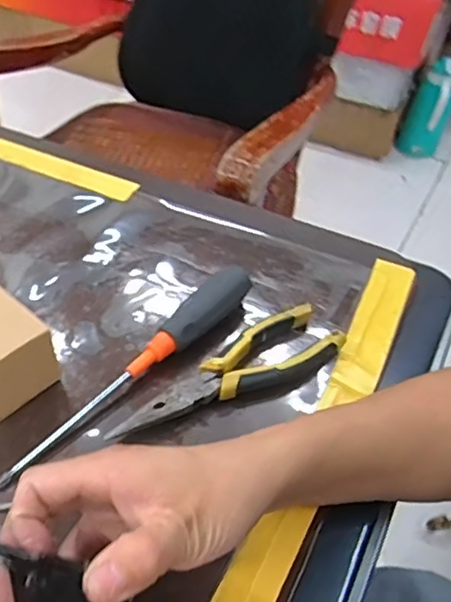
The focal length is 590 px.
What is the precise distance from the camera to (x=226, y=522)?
0.274 meters

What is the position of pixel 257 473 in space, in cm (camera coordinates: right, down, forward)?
(1.6, 8.7, 29.0)

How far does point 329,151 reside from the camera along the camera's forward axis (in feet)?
7.514

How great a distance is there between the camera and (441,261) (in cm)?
229.8

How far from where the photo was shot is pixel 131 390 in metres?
0.436

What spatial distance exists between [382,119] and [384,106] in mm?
47

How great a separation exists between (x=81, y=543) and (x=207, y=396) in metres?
0.149

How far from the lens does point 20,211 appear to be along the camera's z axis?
57.7 cm

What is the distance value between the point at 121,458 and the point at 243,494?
0.063 metres

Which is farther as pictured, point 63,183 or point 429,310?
point 63,183

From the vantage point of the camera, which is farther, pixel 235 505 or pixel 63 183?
pixel 63 183

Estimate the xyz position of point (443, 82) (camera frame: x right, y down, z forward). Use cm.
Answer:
(70.1, -69.5, 222.1)

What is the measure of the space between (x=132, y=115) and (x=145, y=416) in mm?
1054

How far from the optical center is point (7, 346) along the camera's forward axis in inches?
15.13

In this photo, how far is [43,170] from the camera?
625mm

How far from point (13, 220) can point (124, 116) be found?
0.817m

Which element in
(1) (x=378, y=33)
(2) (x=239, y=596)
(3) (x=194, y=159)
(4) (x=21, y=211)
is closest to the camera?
(2) (x=239, y=596)

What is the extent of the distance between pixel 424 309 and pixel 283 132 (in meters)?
0.499

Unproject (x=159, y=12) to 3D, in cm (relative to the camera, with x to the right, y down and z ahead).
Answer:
(-14.9, -58.7, 134.6)

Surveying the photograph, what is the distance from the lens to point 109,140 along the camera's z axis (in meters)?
1.257

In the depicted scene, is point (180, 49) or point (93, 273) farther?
point (180, 49)

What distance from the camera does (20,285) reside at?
503 mm

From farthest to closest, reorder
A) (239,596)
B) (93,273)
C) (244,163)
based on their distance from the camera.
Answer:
(244,163), (93,273), (239,596)
